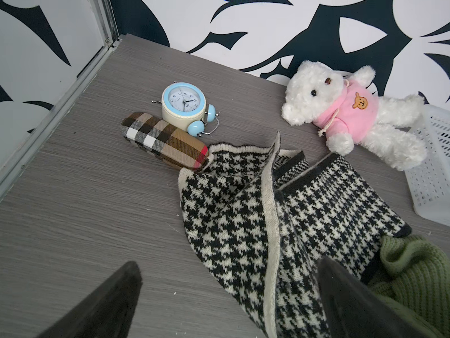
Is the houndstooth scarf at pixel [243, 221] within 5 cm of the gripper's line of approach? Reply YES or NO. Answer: NO
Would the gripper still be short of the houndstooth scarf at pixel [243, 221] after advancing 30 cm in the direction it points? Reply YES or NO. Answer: NO
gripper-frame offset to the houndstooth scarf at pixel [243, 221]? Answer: 2.6 cm to the right; 10.1 cm down; 14.5 cm forward
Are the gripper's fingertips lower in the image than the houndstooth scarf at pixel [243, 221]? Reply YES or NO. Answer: YES
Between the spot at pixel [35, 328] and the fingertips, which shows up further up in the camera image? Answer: the fingertips
